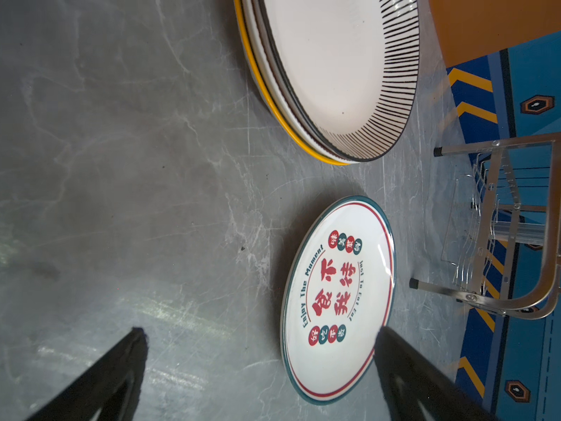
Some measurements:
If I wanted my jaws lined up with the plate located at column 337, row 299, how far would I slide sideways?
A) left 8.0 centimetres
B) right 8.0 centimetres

B

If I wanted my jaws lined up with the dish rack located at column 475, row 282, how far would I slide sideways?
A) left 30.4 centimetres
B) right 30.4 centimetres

B

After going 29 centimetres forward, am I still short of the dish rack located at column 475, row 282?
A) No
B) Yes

A

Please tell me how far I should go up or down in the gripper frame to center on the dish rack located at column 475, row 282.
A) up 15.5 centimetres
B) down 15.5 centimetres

B

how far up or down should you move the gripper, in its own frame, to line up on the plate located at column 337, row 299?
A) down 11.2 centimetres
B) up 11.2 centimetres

A

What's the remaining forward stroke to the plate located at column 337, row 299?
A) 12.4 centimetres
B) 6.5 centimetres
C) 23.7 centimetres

A

